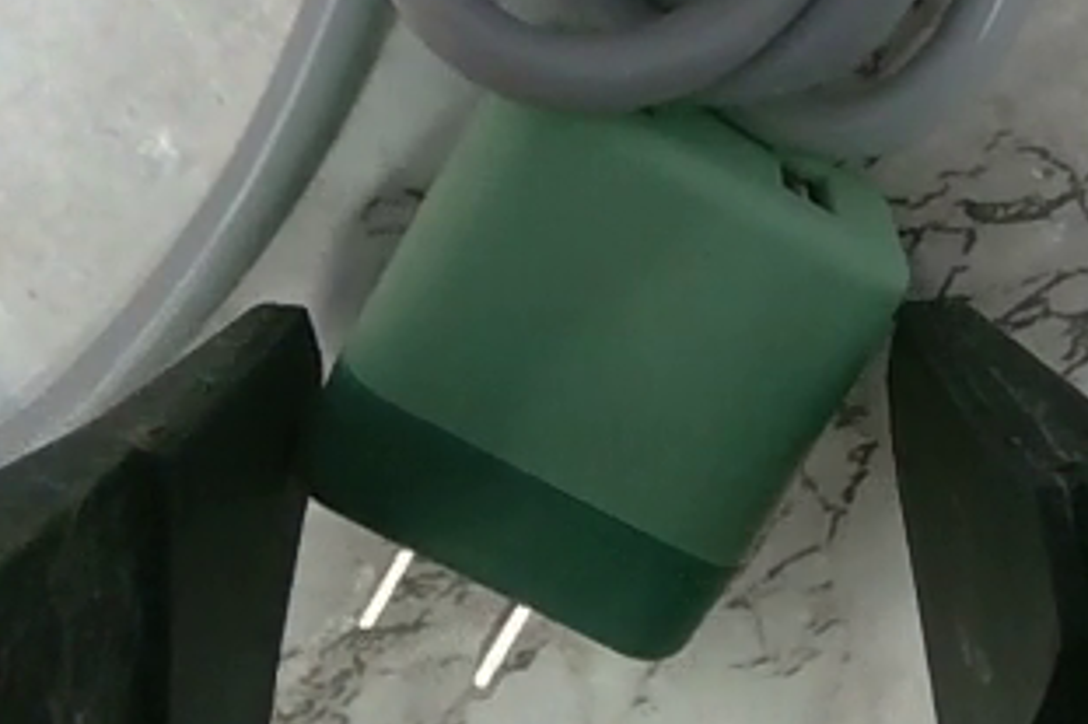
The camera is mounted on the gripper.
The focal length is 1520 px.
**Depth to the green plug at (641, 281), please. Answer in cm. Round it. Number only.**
13

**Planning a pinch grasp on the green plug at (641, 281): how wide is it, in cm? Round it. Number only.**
4

